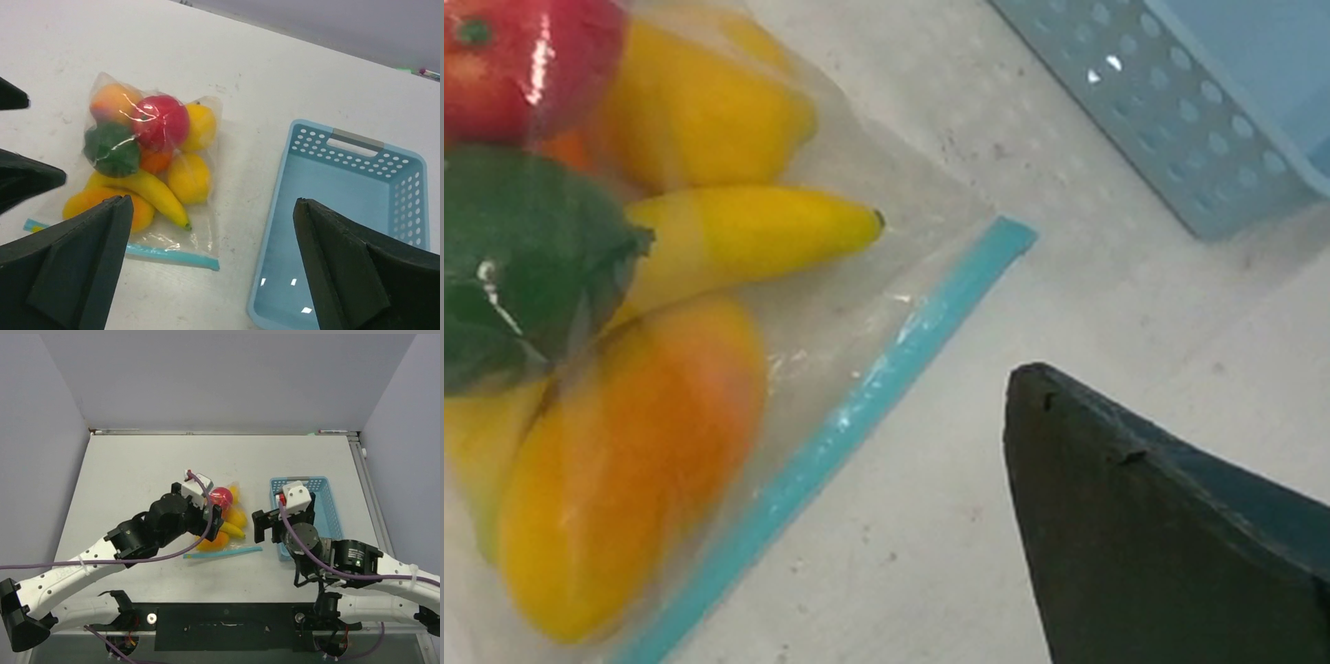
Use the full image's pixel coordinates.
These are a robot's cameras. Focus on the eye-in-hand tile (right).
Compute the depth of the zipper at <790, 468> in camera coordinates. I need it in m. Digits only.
0.361
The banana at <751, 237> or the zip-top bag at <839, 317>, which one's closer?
banana
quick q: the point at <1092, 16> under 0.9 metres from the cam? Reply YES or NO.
YES
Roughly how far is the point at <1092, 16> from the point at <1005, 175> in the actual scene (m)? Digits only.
0.068
